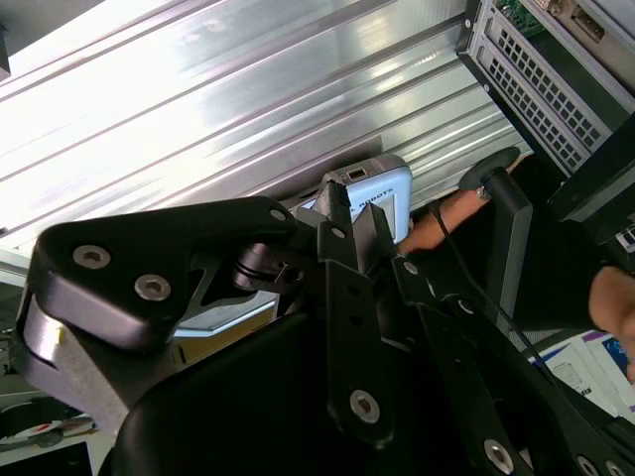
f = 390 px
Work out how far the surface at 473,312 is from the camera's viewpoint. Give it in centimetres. 12 cm
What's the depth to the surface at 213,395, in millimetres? 65 mm
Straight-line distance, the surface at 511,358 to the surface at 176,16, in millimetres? 177 mm
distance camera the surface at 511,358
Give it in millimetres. 103 mm
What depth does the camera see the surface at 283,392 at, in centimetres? 7 cm
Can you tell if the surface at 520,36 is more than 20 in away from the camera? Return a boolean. false
